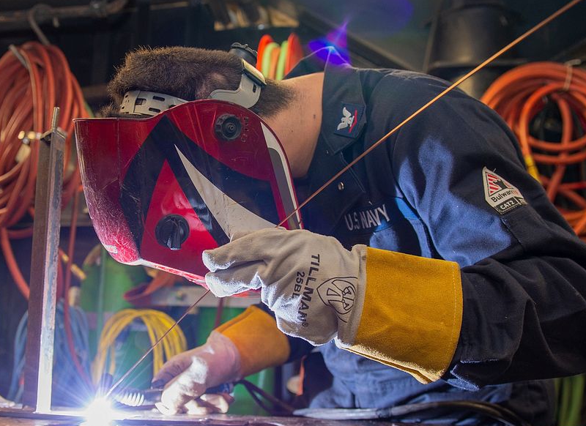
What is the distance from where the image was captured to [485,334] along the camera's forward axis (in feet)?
2.88

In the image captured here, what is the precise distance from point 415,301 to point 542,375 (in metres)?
0.28

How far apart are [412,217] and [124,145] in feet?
2.02

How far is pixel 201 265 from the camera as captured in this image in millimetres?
1105

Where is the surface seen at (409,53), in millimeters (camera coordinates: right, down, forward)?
(643, -880, 3175)

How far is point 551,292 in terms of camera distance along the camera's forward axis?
941mm

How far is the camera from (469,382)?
914 millimetres

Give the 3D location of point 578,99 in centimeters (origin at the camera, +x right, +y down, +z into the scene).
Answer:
(111, -44, 224)

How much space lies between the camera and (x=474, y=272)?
95 centimetres

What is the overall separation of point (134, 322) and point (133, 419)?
112cm

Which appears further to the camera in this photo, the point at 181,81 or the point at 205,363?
the point at 205,363

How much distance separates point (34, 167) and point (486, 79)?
1842 millimetres

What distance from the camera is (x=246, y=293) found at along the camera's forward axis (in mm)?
1220

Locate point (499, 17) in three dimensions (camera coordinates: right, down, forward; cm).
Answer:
(89, -85, 250)

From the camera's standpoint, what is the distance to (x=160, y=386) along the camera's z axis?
152 centimetres

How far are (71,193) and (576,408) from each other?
2041 mm

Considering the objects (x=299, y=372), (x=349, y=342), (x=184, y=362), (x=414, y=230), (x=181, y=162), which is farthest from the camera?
(x=299, y=372)

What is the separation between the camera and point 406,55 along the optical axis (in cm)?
318

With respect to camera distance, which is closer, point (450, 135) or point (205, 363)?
point (450, 135)

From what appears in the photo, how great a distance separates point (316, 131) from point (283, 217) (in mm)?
303

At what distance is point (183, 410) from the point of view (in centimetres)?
147

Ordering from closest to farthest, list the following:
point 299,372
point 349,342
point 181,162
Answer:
point 349,342 < point 181,162 < point 299,372

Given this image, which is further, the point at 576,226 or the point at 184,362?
the point at 576,226
